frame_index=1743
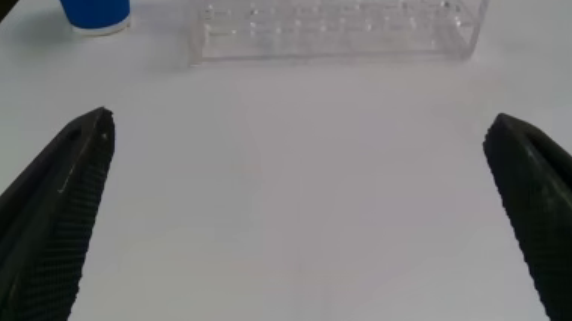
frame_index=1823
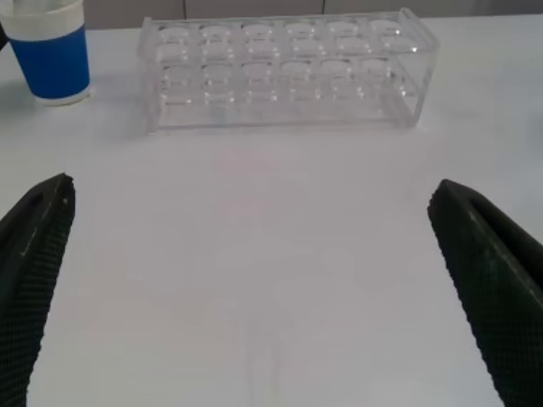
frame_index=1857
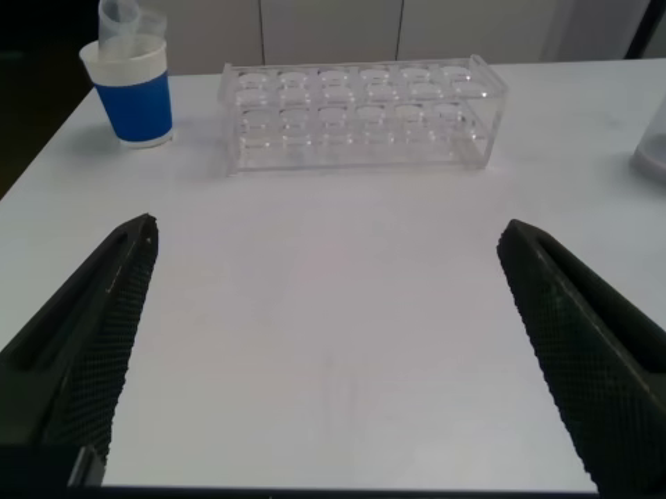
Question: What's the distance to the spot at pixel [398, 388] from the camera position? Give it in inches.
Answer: roughly 10.0 in

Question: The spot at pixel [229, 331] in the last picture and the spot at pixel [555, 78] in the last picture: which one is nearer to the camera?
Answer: the spot at pixel [229, 331] in the last picture

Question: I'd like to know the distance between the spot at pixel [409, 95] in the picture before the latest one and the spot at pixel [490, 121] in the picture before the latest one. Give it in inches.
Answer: roughly 3.0 in

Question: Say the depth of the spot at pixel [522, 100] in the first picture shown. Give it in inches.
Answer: roughly 14.6 in

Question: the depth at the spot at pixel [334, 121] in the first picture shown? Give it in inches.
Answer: roughly 13.8 in

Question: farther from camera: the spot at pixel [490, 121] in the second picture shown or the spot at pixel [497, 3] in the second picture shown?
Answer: the spot at pixel [497, 3] in the second picture shown

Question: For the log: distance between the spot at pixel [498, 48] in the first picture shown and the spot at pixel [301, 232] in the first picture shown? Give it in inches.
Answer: roughly 10.3 in

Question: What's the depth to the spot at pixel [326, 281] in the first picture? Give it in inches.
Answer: roughly 10.2 in

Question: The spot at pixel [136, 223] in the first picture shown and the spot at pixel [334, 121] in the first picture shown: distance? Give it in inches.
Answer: roughly 6.1 in

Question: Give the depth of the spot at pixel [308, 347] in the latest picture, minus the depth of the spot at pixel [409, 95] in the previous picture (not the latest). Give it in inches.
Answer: -5.8 in

